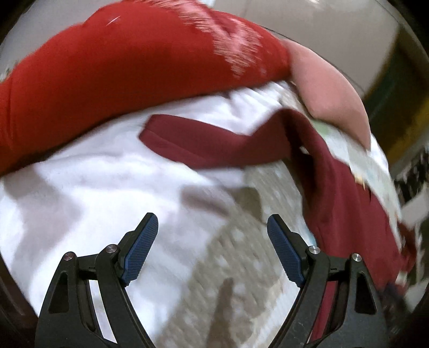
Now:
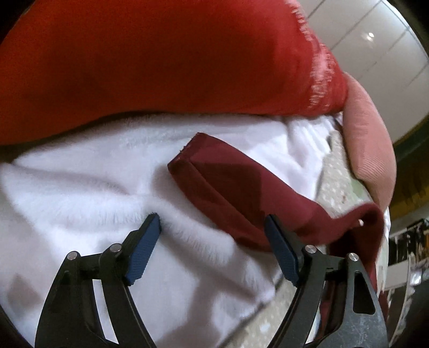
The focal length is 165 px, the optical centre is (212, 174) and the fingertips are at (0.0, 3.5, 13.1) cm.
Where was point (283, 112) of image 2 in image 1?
[214, 88]
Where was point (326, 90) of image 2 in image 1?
[253, 60]
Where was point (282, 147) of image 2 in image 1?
[223, 110]
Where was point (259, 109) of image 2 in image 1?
[191, 90]
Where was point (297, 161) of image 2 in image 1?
[236, 115]
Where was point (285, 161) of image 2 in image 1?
[226, 118]
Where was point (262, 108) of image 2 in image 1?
[193, 89]
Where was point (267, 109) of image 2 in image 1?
[195, 89]
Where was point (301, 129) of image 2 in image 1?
[242, 95]
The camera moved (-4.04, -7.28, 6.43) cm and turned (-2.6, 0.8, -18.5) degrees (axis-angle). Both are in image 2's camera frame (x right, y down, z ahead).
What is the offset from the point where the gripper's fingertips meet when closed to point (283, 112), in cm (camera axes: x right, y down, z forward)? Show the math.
In image 1: (214, 88)
Lens distortion: too large to triangulate
Estimated depth ≈ 17.7 cm
Right of the camera ≈ 8.7 cm
Down from the camera ≈ -7.6 cm
From the fingertips = (right, down, depth) - fingertips = (8.7, -7.6, 17.7) - (0.0, 3.5, 13.1) = (8.7, -11.1, 4.6) cm
Between the fingers? no
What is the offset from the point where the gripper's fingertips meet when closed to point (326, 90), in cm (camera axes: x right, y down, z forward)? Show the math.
In image 1: (253, 60)
Lens distortion: too large to triangulate
Estimated depth ≈ 19.7 cm
Right of the camera ≈ 19.0 cm
Down from the camera ≈ -13.9 cm
From the fingertips = (right, down, depth) - fingertips = (19.0, -13.9, 19.7) - (0.0, 3.5, 13.1) = (19.0, -17.4, 6.6) cm
Between the fingers? no
